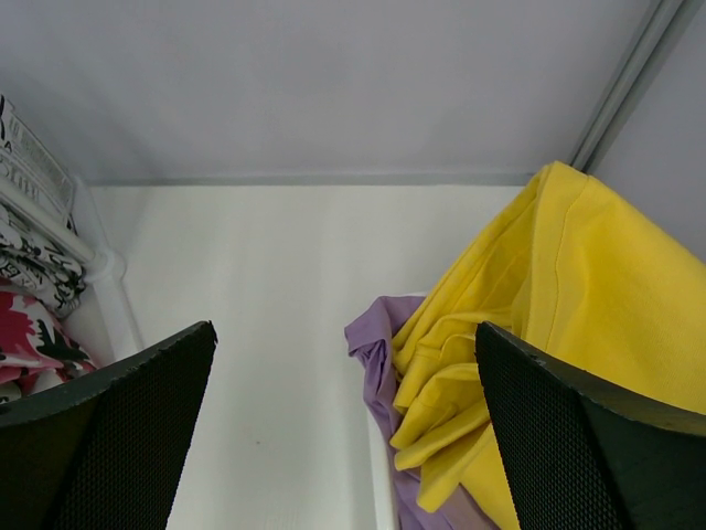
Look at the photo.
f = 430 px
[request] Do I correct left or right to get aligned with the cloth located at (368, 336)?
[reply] Right, no doubt.
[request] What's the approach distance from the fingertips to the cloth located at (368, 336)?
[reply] That'd be 87 millimetres.
